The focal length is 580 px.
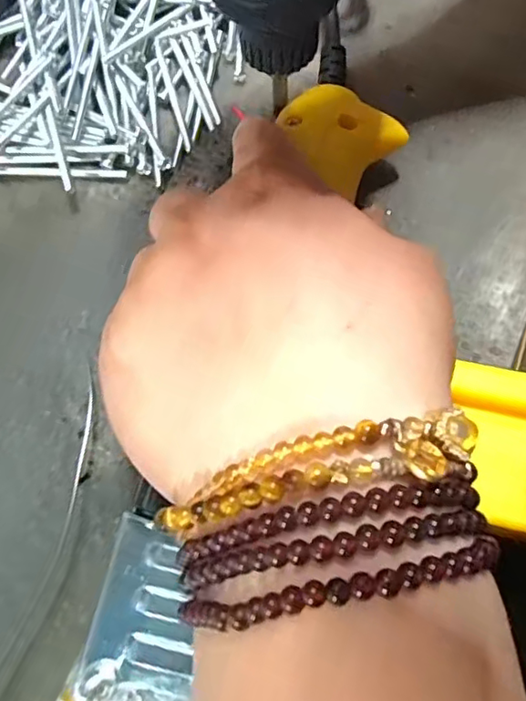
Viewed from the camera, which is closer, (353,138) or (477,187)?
(353,138)

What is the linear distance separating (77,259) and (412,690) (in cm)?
18.7

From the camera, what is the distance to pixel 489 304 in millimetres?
217

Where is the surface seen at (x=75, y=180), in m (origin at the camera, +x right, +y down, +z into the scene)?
(-0.079, -0.073, 0.238)

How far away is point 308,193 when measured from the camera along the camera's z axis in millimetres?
145

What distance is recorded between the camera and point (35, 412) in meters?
0.219

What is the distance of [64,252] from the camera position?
233mm

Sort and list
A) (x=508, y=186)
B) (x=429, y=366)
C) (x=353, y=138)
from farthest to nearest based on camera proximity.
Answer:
(x=508, y=186) → (x=353, y=138) → (x=429, y=366)

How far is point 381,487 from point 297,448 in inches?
0.64

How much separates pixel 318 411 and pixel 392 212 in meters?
0.139

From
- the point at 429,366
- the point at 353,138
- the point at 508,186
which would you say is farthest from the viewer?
the point at 508,186

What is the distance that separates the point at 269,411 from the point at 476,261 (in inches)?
5.50

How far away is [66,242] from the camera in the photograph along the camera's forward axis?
0.234 metres

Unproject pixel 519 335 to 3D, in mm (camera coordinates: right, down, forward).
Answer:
(96, -7, 213)

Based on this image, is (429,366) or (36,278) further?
(36,278)

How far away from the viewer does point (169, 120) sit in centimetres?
24.6

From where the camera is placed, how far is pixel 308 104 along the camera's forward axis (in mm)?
208

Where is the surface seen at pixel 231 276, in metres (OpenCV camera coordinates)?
(-0.007, -0.019, 0.138)

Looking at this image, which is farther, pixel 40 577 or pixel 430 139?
pixel 430 139

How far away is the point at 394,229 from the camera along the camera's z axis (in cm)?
22.8

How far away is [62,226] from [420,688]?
201mm

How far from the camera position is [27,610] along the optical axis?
0.677ft

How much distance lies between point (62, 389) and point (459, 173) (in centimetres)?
17.9
